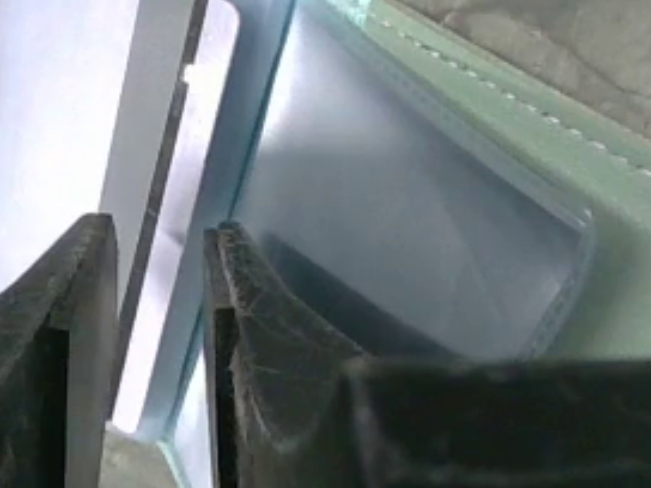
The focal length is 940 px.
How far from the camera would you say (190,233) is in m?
0.156

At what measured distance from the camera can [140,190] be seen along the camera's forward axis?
15.7 centimetres

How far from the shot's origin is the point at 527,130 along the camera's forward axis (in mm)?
131

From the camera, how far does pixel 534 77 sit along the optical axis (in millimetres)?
133

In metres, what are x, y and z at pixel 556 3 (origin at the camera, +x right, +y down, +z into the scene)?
(0.031, -0.032, 0.128)

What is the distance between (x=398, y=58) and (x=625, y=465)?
0.352 feet

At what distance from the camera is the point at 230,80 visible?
14.2cm

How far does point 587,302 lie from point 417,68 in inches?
1.53

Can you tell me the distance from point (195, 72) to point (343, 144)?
2.6 centimetres

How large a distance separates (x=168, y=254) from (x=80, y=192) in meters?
0.021

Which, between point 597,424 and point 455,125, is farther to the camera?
point 455,125

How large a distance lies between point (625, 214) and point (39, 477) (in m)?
0.080

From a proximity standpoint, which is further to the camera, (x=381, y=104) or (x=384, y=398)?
(x=381, y=104)

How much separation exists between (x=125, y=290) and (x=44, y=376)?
65 mm

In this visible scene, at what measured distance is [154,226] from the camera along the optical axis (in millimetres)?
158

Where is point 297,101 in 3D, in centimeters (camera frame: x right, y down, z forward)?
(-0.4, -2.2, 14.2)

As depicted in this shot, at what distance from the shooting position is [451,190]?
132 mm

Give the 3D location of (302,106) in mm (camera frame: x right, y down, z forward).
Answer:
(-4, -21, 142)

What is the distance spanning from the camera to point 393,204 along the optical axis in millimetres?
136

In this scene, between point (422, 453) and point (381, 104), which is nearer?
point (422, 453)

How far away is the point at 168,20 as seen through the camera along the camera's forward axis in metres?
0.142
